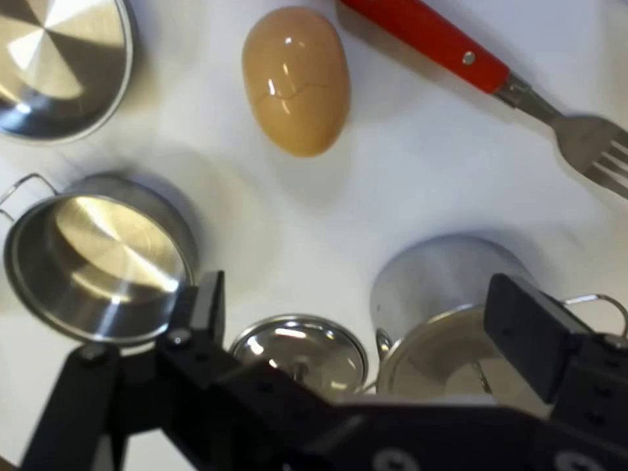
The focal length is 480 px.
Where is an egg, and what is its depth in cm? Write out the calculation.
Pixel: (296, 76)
Opposite edges: (246, 92), (348, 72)
Size in pixels = √((348 − 246)² + (92 − 72)²) = 104 px
Actual size ≈ 4.4 cm
Depth = focal length × actual size / size in pixels = 480 × 4.4 / 104 = 20.3 cm
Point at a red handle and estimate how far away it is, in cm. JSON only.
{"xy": [447, 44], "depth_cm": 20.6}
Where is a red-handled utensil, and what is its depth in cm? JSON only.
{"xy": [604, 152], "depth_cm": 23.2}
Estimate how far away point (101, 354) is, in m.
0.105
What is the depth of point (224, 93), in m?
0.244
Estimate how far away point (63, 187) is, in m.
0.277
